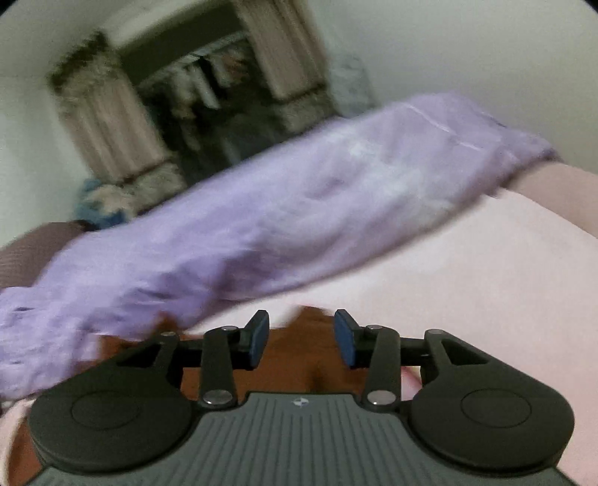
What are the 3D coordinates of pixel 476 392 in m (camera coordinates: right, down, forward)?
(0.042, 0.035, 0.050)

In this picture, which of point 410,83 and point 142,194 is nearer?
point 410,83

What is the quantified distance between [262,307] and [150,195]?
6.997ft

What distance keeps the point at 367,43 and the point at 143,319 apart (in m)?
2.139

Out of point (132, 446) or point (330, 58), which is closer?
point (132, 446)

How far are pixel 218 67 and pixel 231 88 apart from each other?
1.066ft

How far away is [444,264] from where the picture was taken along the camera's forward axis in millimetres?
284

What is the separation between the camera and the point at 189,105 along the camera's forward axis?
2469mm

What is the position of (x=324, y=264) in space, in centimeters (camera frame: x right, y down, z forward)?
(3.1, 2.2, 36.1)

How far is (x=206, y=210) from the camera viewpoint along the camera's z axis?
0.580 meters

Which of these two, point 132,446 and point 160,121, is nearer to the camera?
point 132,446

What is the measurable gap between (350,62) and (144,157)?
6.101 feet

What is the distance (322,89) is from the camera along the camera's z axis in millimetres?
2102

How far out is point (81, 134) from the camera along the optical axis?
190.4cm

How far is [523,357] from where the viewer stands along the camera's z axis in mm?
153

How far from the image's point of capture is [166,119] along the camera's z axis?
8.263 ft

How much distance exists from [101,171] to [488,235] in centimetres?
292.6

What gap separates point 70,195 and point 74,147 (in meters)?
0.529

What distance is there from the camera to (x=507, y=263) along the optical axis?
23.5cm

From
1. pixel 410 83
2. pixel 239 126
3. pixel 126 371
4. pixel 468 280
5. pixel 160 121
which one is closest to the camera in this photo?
pixel 126 371

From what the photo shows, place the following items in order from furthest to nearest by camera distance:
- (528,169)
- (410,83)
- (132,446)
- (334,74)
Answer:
(334,74) → (410,83) → (528,169) → (132,446)

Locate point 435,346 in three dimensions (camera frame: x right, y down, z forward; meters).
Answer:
(0.043, 0.031, 0.077)

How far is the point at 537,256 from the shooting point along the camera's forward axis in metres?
0.217
